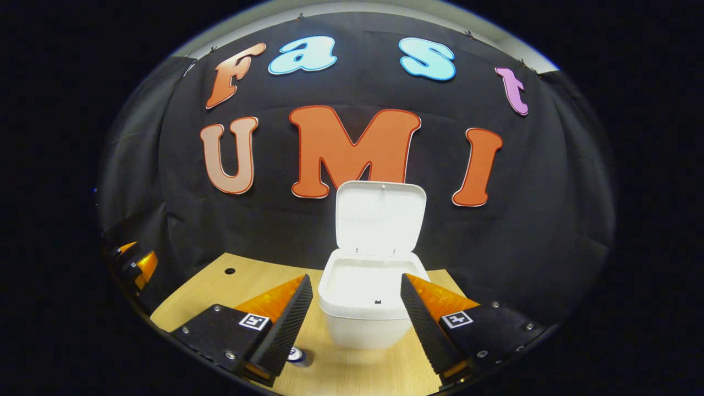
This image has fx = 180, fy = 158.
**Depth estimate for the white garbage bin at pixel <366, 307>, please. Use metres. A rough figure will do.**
About 0.22 metres from the camera.

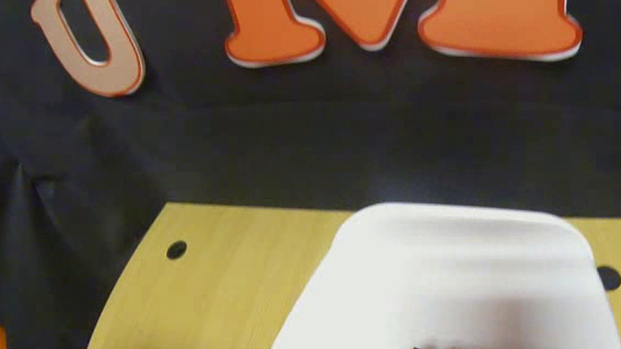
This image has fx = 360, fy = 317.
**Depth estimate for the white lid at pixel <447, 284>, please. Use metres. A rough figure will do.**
About 0.21 metres from the camera.

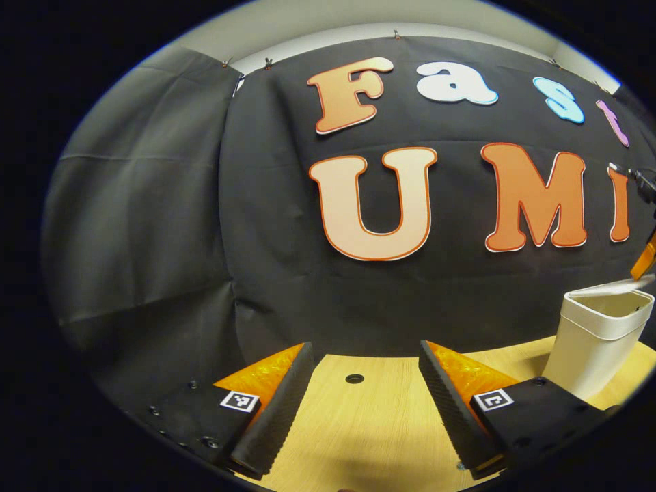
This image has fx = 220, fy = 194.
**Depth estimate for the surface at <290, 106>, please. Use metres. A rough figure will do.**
About 0.63 metres from the camera.

